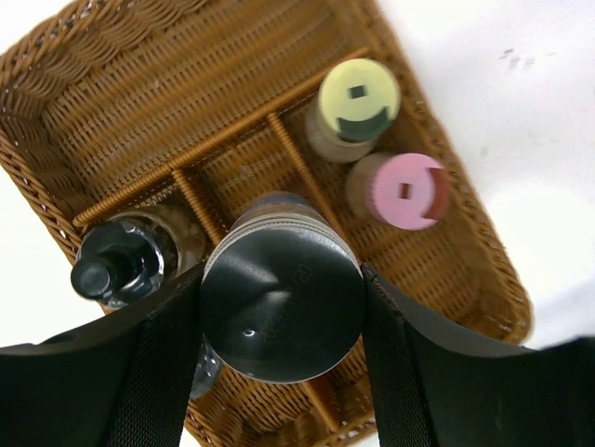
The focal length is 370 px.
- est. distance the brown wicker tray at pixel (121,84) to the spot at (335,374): 0.327 m
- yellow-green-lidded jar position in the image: (358,101)
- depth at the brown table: no brown table in this image
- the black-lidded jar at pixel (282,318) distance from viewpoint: 0.125 m
